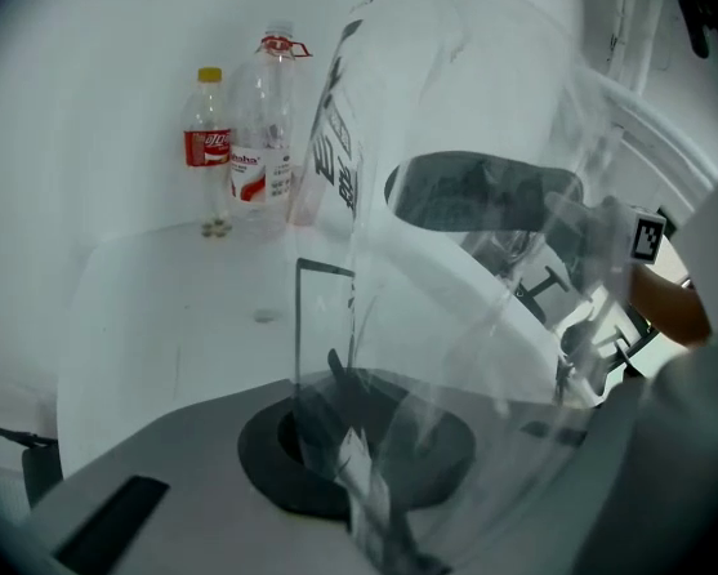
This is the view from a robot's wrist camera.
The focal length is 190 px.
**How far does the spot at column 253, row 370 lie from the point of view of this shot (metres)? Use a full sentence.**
The distance between the lens and the spot at column 253, row 370 is 0.170 metres.

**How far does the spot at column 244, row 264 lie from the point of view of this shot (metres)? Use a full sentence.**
The distance between the lens and the spot at column 244, row 264 is 0.254 metres.

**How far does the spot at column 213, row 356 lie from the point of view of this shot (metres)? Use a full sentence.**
The distance between the lens and the spot at column 213, row 356 is 0.163 metres.

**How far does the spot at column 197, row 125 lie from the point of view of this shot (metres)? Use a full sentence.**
The distance between the lens and the spot at column 197, row 125 is 0.149 metres.

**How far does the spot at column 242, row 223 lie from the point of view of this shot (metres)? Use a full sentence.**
The distance between the lens and the spot at column 242, row 223 is 0.282 metres.

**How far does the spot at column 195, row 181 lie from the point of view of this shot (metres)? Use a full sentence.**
The distance between the lens and the spot at column 195, row 181 is 0.199 metres.

